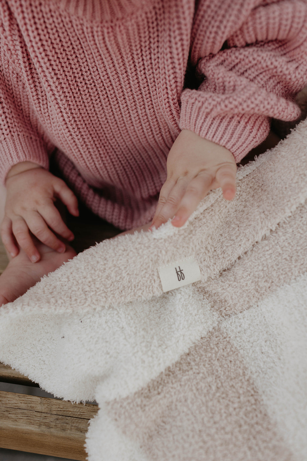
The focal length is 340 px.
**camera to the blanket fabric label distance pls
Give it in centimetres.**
roughly 29.7 cm

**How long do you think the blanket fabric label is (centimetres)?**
roughly 3.6 cm

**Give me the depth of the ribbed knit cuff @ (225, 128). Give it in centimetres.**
roughly 30.0 cm

